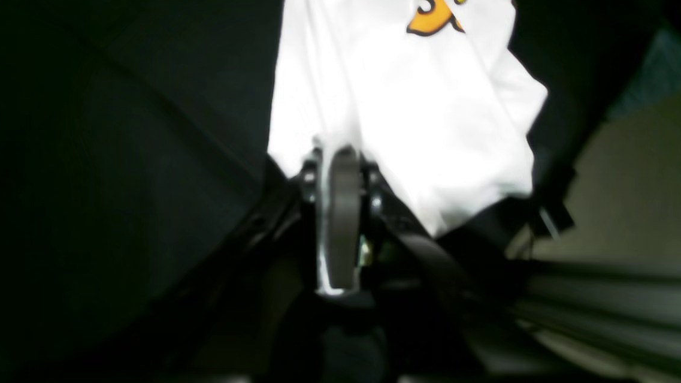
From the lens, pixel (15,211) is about 0.276 metres away.
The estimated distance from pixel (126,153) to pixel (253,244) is 0.269 metres.
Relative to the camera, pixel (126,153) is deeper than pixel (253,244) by 0.206 metres.
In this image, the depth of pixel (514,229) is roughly 0.267 metres.
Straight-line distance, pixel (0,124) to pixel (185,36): 0.186 metres.
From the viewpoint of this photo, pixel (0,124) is 0.289 metres away.
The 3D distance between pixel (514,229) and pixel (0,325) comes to 0.432 metres.
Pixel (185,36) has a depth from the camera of 0.299 metres.
